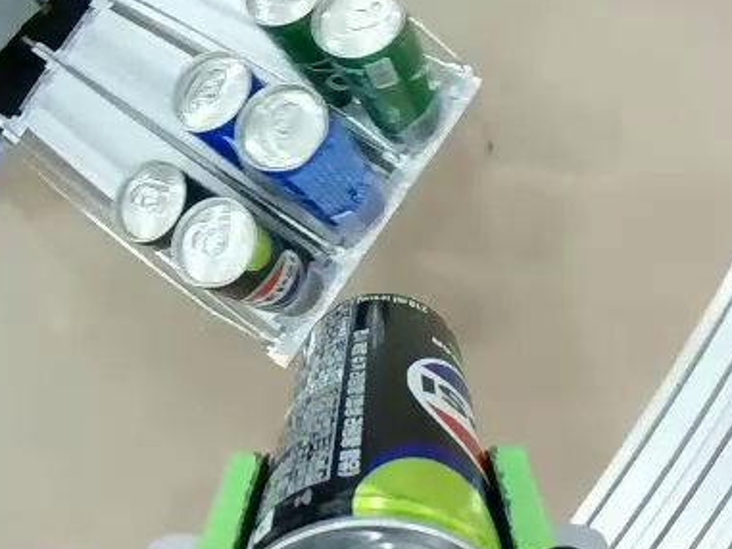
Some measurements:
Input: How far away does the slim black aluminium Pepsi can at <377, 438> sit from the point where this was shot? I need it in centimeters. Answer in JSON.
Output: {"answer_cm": 12.5}
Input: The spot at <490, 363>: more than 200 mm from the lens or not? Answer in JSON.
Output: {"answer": true}
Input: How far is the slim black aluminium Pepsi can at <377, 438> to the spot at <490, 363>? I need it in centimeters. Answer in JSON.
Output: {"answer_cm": 33.5}
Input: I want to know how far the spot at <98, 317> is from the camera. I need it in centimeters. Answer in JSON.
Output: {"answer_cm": 54.0}
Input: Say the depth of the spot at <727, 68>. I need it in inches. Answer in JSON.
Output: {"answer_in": 17.3}
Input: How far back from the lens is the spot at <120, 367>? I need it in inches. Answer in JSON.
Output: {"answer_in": 20.7}
